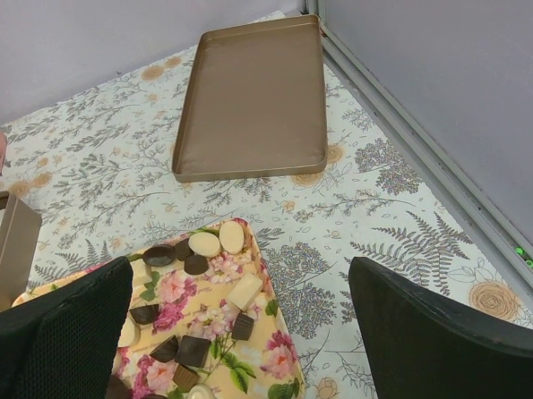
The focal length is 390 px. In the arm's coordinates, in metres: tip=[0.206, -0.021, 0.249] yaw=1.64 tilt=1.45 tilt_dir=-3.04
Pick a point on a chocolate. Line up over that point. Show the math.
Chocolate: at (193, 346)
Spot straight below the gripper: (297, 380)
Error right in the picture ~ -0.096 m
Error up in the picture ~ 0.032 m
Picture right, in the arm's axes = (cos(yaw), sin(yaw)) = (cos(1.64), sin(1.64)) = (-0.069, 0.998)
Picture up, in the arm's axes = (-sin(yaw), cos(yaw)) = (-0.998, -0.069)
Move = error right * picture right + error up * picture up = -0.096 * (-0.069, 0.998) + 0.032 * (-0.998, -0.069) = (-0.025, -0.098) m
Goal = tip + move = (0.206, -0.021) + (-0.025, -0.098) = (0.181, -0.119) m
Length of the move = sqrt((-0.025)**2 + (-0.098)**2) = 0.101 m
Lined up before moving (within 0.02 m)? 0.101 >= 0.02, so no
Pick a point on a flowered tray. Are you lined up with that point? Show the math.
Flowered tray: at (252, 373)
Spot straight below the gripper: (297, 380)
Error right in the picture ~ -0.042 m
Error up in the picture ~ 0.009 m
Picture right, in the arm's axes = (cos(yaw), sin(yaw)) = (cos(1.64), sin(1.64)) = (-0.069, 0.998)
Picture up, in the arm's axes = (-sin(yaw), cos(yaw)) = (-0.998, -0.069)
Move = error right * picture right + error up * picture up = -0.042 * (-0.069, 0.998) + 0.009 * (-0.998, -0.069) = (-0.006, -0.043) m
Goal = tip + move = (0.206, -0.021) + (-0.006, -0.043) = (0.200, -0.064) m
Length of the move = sqrt((-0.006)**2 + (-0.043)**2) = 0.043 m
Lined up (within 0.02 m)? 0.043 >= 0.02, so no
